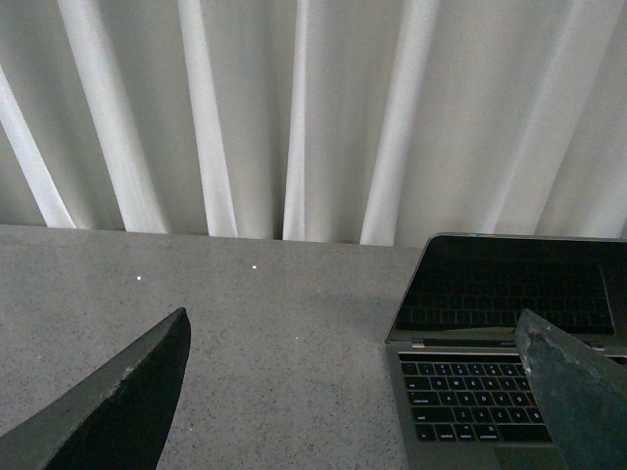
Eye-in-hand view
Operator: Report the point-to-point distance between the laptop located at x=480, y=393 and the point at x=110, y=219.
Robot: 64.2 centimeters
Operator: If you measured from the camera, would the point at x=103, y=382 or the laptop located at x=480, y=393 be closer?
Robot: the point at x=103, y=382
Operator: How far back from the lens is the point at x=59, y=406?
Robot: 6.6 centimeters
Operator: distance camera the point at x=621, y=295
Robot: 39.3 centimeters
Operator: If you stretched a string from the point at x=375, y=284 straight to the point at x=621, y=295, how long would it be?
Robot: 28.2 centimeters
